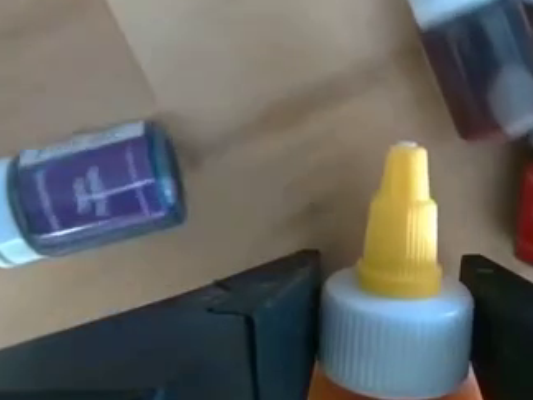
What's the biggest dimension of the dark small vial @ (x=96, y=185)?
From one end to the other, the dark small vial @ (x=96, y=185) is roughly 2.6 cm.
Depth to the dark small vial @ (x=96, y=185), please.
The depth of the dark small vial @ (x=96, y=185) is 8.6 cm.
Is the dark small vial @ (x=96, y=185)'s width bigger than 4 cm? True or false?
False
